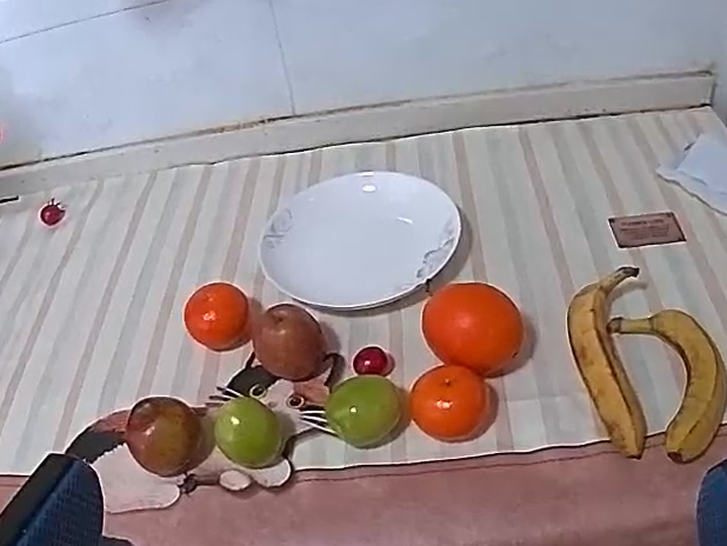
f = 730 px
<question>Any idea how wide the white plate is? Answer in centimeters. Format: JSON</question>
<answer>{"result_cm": 21.1}</answer>
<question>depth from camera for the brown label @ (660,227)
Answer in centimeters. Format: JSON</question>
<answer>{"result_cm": 73.7}</answer>
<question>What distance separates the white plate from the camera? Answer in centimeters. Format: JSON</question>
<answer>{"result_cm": 77.9}</answer>
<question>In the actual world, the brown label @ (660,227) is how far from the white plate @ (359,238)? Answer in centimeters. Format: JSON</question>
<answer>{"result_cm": 32.3}</answer>
